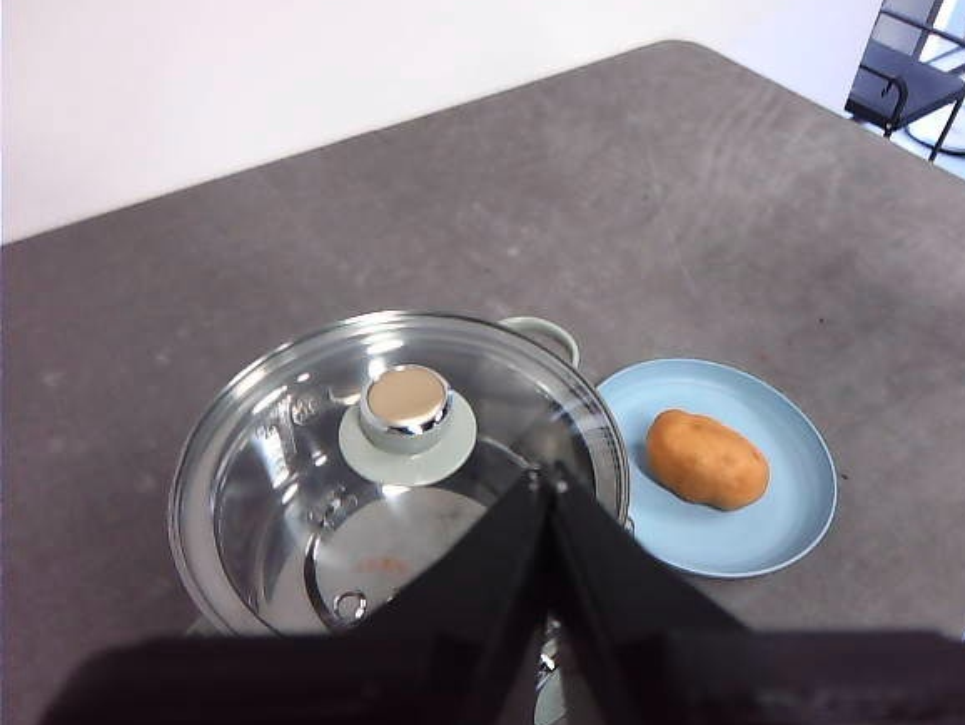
Prompt: In the camera image, which way does the gripper travel when it goes straight from the lid over to the oval brown-orange potato: left or right?
Response: Right.

Prompt: Suppose wrapping paper unrolled sideways across the frame reached the oval brown-orange potato first and the lid second. Which edge, right or left, did it start at?
Response: Right.

Prompt: Is a small leftward camera yaw a good way to centre the plate at (755,540)?
Response: No.

